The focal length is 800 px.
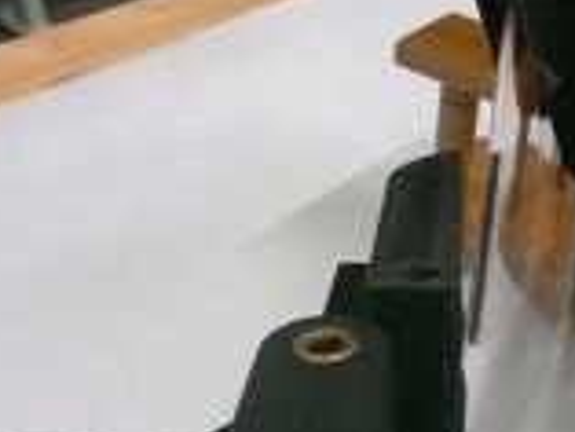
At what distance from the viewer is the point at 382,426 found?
0.061m

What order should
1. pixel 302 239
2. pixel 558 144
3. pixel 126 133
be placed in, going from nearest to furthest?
pixel 558 144, pixel 302 239, pixel 126 133

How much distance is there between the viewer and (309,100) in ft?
1.333

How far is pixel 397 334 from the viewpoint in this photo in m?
0.076

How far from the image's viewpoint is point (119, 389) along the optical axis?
268mm

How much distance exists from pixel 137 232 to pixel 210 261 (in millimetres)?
34

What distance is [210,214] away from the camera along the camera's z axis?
337mm

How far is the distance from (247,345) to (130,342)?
0.039 metres

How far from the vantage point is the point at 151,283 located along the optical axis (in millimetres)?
306

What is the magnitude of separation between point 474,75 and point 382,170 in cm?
10.8

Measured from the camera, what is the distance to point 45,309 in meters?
0.299

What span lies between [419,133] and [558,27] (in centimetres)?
31.4

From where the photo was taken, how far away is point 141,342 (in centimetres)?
28.4

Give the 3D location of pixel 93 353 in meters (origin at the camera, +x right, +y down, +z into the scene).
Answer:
(-0.062, 0.045, 0.281)

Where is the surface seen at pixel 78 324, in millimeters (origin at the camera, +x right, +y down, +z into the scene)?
(-69, 37, 292)

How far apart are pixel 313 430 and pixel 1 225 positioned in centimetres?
29.7

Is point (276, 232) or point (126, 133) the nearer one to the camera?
point (276, 232)

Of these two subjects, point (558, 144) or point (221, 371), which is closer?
point (558, 144)

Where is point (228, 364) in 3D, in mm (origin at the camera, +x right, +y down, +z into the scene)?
(-18, 49, 273)

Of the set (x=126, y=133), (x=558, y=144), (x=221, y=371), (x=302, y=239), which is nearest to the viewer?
(x=558, y=144)

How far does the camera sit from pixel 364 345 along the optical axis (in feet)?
0.232

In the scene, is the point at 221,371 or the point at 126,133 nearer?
the point at 221,371

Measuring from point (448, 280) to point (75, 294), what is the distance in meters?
0.247
